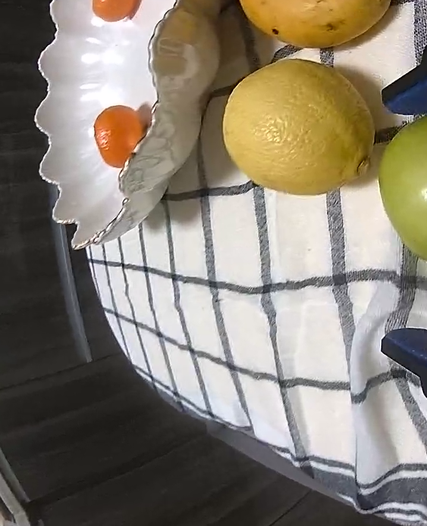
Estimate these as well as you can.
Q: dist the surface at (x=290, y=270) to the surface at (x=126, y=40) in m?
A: 0.265 metres
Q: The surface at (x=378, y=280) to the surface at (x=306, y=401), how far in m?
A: 0.094 metres
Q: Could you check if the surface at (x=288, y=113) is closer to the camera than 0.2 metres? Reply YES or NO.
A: YES
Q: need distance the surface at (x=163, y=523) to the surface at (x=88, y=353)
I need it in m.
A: 0.487 metres
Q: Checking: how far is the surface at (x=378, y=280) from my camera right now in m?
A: 0.149 metres
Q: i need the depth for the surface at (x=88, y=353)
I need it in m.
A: 0.922 metres
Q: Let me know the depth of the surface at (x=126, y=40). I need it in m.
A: 0.293 metres
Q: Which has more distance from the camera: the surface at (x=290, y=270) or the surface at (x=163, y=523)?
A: the surface at (x=163, y=523)
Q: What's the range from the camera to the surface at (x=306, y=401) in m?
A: 0.202 metres
